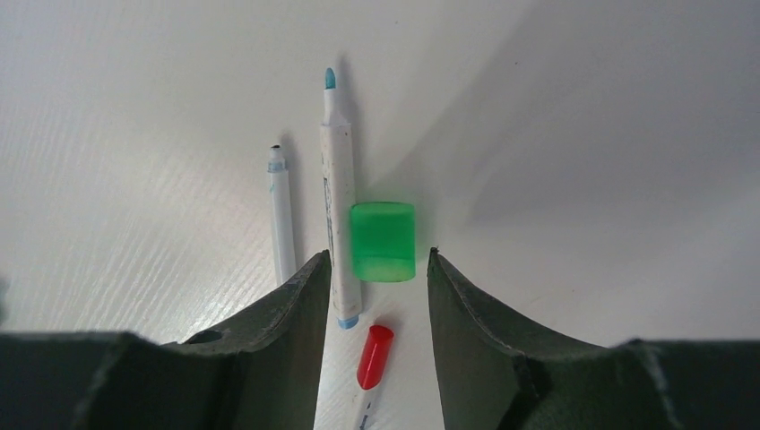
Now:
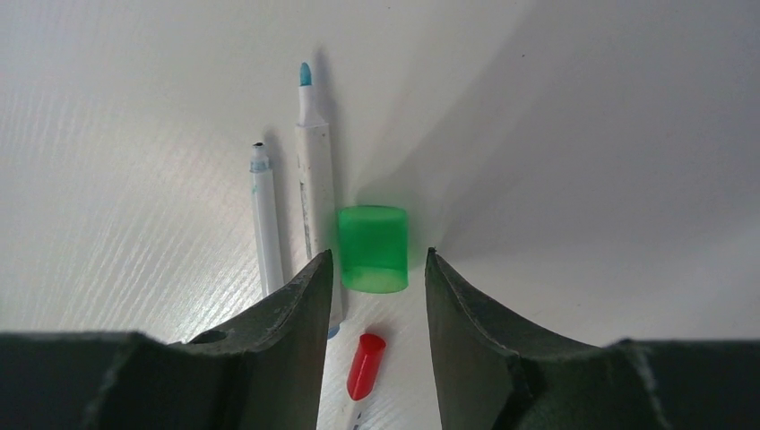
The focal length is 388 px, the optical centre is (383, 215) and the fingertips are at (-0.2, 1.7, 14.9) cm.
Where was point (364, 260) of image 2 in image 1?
[375, 251]
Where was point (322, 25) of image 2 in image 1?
[343, 33]
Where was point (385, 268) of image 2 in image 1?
[395, 258]
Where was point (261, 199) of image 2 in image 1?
[277, 197]
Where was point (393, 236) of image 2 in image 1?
[402, 229]
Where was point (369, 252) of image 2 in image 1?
[379, 244]
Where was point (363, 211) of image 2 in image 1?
[373, 207]
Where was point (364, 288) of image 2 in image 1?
[375, 278]
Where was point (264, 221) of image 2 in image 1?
[280, 218]
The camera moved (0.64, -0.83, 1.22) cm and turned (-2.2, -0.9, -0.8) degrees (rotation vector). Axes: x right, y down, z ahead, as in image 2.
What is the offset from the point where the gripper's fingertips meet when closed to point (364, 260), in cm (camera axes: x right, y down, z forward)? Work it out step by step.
Match in image 1: (375, 251)
Lens distortion: small
Without the rotation = (375, 251) rotated by (2.2, 0.9, 0.8) degrees = (381, 236)
Parallax in y = 236 - 260 = -24 px
Pixels from centre = 236 - 215 = 21 px
Depth = (focal length × move down - pixels from centre × move ahead) / parallax = (388 × (-0.83) - 21 × 1.22) / (-24) = (-322.04 - 25.62) / (-24) = -347.66 / (-24) = 14.5 cm
Right of the camera = (x - centre x) × depth / focal length = (364 - 383) × 14.5 / 388 = -0.7 cm
Down from the camera = (y - centre y) × depth / focal length = (260 - 215) × 14.5 / 388 = 1.7 cm
From the fingertips = (right, down, depth) - fingertips = (-0.7, 1.7, 14.5) - (-0.2, 1.7, 14.9) = (-0.5, 0.0, -0.4) cm
Between the fingers? yes
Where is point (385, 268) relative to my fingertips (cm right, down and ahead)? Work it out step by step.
Match in image 1: (395, 258)
Lens distortion: small
Without the rotation = (395, 258) rotated by (2.2, 0.9, 0.8) degrees = (401, 243)
Parallax in y = 243 - 268 = -25 px
Pixels from centre = 243 - 215 = 28 px
Depth = (focal length × move down - pixels from centre × move ahead) / parallax = (388 × (-0.83) - 28 × 1.22) / (-25) = (-322.04 - 34.16) / (-25) = -356.2 / (-25) = 14.2 cm
Right of the camera = (x - centre x) × depth / focal length = (385 - 383) × 14.2 / 388 = 0.1 cm
Down from the camera = (y - centre y) × depth / focal length = (268 - 215) × 14.2 / 388 = 1.9 cm
From the fingertips = (right, down, depth) - fingertips = (0.1, 1.9, 14.2) - (-0.2, 1.7, 14.9) = (0.3, 0.2, -0.7) cm
Between the fingers? yes
